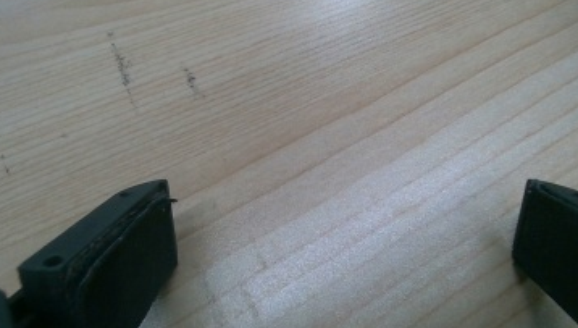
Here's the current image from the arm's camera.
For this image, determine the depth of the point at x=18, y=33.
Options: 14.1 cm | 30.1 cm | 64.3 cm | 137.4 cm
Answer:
14.1 cm
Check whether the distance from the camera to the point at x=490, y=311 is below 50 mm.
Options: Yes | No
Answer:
No
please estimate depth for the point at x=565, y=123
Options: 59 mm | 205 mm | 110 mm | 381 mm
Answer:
110 mm
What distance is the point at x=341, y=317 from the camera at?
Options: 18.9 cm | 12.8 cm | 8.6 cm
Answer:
8.6 cm
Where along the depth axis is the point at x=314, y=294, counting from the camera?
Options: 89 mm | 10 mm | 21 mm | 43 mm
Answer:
89 mm
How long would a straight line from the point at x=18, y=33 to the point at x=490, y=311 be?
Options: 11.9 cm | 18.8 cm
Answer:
18.8 cm
